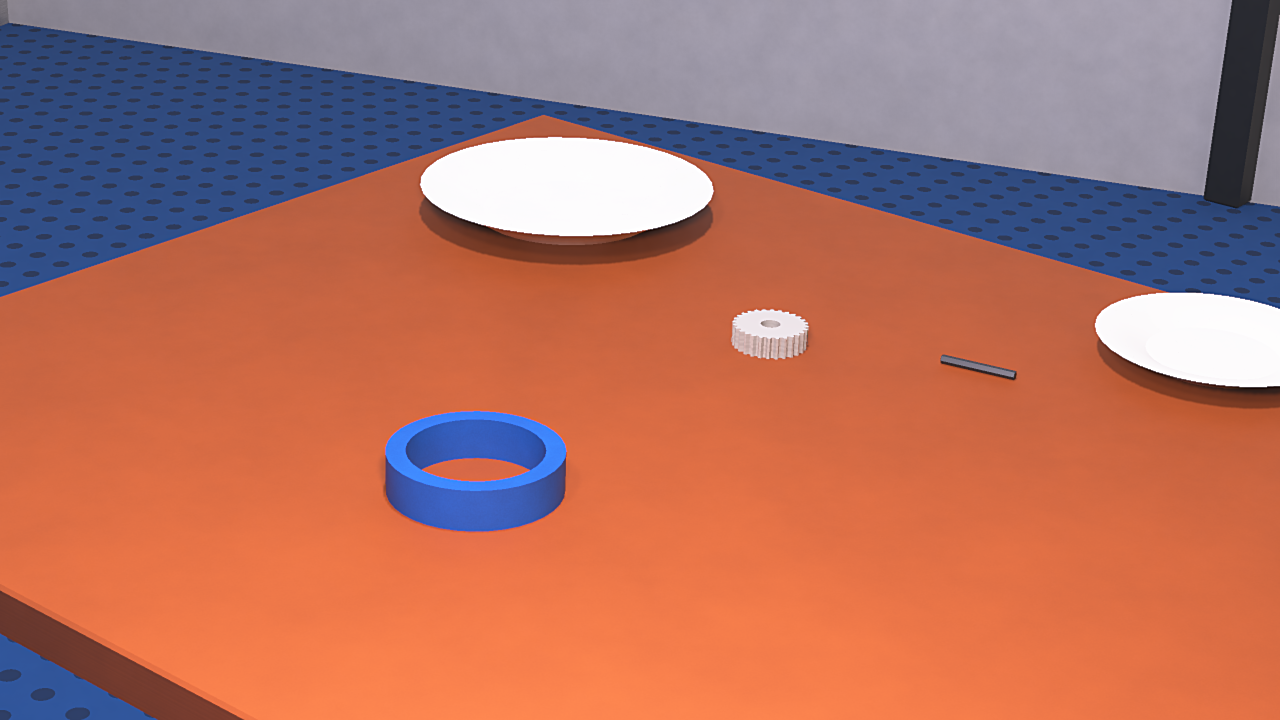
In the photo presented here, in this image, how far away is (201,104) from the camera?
399.4 centimetres

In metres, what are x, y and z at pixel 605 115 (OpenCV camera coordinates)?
(-0.061, -0.434, 4.021)

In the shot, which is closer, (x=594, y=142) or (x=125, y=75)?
(x=594, y=142)

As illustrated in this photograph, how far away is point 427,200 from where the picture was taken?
1651mm

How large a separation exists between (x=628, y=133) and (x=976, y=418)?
2636 millimetres

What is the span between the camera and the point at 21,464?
1.241 m

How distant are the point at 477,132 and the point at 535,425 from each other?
2696 millimetres

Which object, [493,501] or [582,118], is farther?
[582,118]

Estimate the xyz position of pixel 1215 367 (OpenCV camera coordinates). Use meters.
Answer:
(0.359, 0.005, 1.413)

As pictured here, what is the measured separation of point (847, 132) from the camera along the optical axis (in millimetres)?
3916

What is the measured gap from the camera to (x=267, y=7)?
4.215 meters

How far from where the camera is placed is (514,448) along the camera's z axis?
4.135ft

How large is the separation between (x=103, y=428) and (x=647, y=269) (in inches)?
16.29

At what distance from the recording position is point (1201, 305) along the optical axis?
1485mm

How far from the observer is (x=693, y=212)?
158.1 centimetres

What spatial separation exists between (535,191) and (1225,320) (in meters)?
0.506

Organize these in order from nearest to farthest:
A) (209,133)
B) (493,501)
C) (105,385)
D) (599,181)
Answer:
(493,501) → (105,385) → (599,181) → (209,133)
